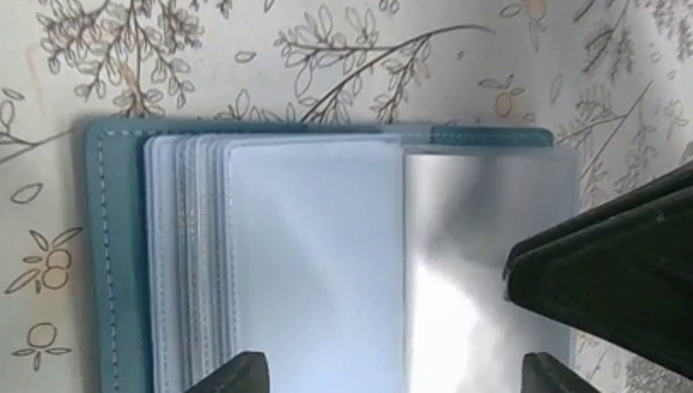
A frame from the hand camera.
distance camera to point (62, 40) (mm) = 163
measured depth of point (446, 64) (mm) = 231
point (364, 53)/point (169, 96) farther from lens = point (364, 53)
